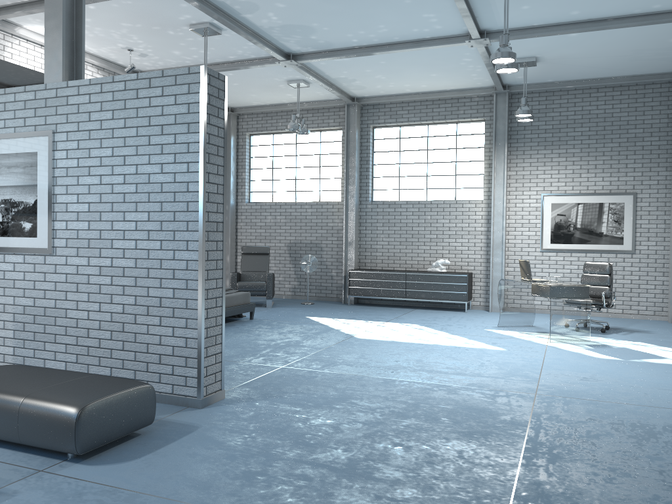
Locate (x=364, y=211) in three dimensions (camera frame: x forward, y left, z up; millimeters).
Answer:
(11482, -563, 796)

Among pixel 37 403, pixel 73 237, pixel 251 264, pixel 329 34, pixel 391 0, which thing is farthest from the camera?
pixel 251 264

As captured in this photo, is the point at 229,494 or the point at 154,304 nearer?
the point at 229,494

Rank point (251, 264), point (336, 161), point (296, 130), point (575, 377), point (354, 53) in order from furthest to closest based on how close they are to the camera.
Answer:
point (336, 161) → point (251, 264) → point (296, 130) → point (354, 53) → point (575, 377)

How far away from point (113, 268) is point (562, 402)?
12.0 ft

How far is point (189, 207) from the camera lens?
4277 millimetres

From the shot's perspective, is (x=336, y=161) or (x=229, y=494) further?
(x=336, y=161)

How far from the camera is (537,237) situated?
10283 mm

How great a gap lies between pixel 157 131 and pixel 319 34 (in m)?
4.14

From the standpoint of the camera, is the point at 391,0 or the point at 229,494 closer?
the point at 229,494

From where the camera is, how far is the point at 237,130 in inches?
493

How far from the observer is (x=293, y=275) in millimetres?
12083

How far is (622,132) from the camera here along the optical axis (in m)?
9.75

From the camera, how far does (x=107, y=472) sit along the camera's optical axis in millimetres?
3096

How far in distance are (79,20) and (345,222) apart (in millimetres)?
6955

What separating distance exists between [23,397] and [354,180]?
848 centimetres

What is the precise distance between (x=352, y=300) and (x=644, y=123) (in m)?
5.95

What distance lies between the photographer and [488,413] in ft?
14.0

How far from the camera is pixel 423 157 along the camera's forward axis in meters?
11.2

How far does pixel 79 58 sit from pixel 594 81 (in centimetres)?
814

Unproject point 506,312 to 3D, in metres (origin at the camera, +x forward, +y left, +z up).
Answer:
(8.56, -2.52, -0.89)

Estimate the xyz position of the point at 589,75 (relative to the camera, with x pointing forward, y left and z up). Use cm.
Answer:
(954, -416, 289)

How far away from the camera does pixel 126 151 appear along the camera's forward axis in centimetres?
449
